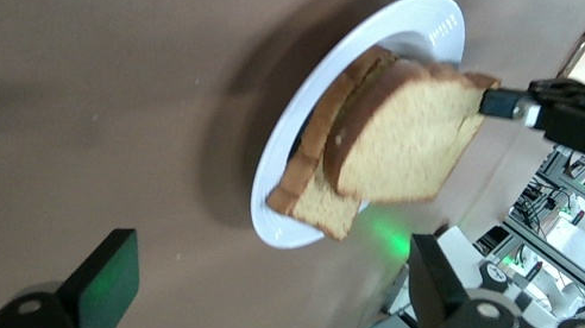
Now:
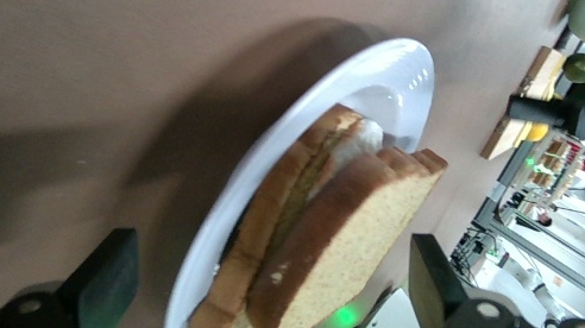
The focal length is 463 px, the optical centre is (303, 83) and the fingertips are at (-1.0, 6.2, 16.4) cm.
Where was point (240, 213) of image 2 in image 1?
[301, 126]
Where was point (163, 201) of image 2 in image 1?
[247, 116]
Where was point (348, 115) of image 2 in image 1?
[387, 55]
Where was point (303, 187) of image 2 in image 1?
[349, 108]
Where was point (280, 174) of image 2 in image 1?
[330, 98]
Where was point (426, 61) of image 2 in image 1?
[453, 11]
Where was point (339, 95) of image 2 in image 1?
[377, 38]
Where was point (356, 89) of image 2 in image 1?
[391, 34]
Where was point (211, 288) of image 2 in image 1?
[281, 178]
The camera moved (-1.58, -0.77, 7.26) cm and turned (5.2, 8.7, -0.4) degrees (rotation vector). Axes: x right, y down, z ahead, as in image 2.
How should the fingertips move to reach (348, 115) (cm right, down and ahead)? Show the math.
Match in image 1: (387, 55)
Lens distortion: small
Without the rotation = (387, 55) rotated by (-5.2, -8.7, 0.4) degrees = (316, 98)
Disparity in x = 316 − 348 = -32 px
Pixels from centre = 316 − 303 = 13 px
Depth = (focal length × move right − pixels from centre × move ahead) / disparity = (463 × (-1.58) − 13 × 7.26) / (-32) = (-731.54 − 94.38) / (-32) = -825.92 / (-32) = 25.8 cm
Right of the camera = (x − centre x) × depth / focal length = (348 − 303) × 25.8 / 463 = 2.5 cm
Down from the camera = (y − centre y) × depth / focal length = (115 − 83) × 25.8 / 463 = 1.8 cm
Offset = (right, down, depth) − fingertips = (2.5, 1.8, 25.8) − (-1.0, 6.2, 16.4) = (3.5, -4.4, 9.4) cm
Between the fingers? no
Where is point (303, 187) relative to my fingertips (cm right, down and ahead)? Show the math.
Match in image 1: (349, 108)
Lens distortion: small
Without the rotation = (349, 108) rotated by (-5.2, -8.7, 0.4) degrees = (278, 150)
Disparity in y = 150 − 187 = -37 px
Pixels from centre = 150 − 83 = 67 px
Depth = (focal length × move down − pixels from centre × move ahead) / disparity = (463 × (-0.77) − 67 × 7.26) / (-37) = (-356.51 − 486.42) / (-37) = -842.93 / (-37) = 22.8 cm
Right of the camera = (x − centre x) × depth / focal length = (303 − 303) × 22.8 / 463 = 0.0 cm
Down from the camera = (y − centre y) × depth / focal length = (187 − 83) × 22.8 / 463 = 5.1 cm
Offset = (right, down, depth) − fingertips = (0.0, 5.1, 22.8) − (-1.0, 6.2, 16.4) = (1.0, -1.1, 6.4) cm
Between the fingers? no
